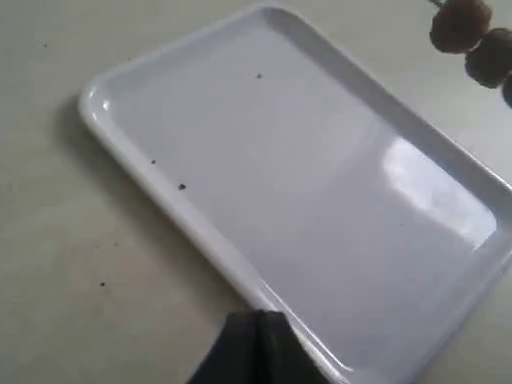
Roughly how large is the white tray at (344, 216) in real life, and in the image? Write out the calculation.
Physical size ≈ 26.3 cm
Edge pixels: (174, 44), (459, 323)
Apparent size = sqrt((459 - 174)^2 + (323 - 44)^2) = 399 px
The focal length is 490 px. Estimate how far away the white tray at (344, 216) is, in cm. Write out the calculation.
Distance = focal length * physical size / apparent size = 490 * 26.3 / 399 = 32.3 cm
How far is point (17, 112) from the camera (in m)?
0.308
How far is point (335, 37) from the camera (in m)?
0.399
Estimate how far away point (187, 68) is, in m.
0.351
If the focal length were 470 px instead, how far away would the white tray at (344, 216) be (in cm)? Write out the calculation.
Distance = focal length * physical size / apparent size = 470 * 26.3 / 399 = 31.0 cm
